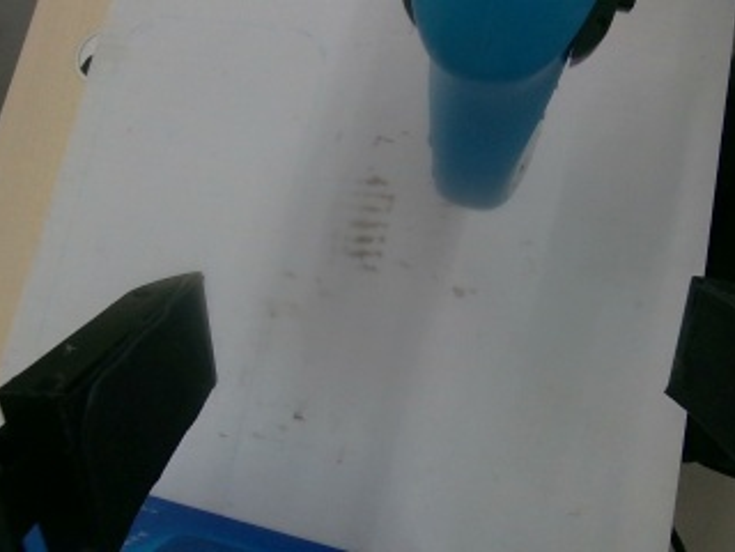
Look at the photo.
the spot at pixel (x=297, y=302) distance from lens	37.2 cm
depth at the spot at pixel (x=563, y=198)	35.3 cm
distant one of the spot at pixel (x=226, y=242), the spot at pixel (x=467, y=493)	the spot at pixel (x=226, y=242)
